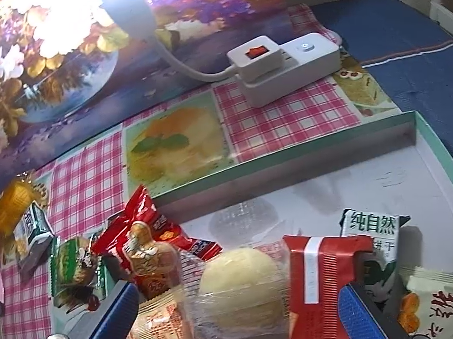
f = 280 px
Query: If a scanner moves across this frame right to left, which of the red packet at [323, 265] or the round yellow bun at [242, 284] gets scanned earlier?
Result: the red packet
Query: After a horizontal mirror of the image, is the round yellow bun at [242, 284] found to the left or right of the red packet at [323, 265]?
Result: right
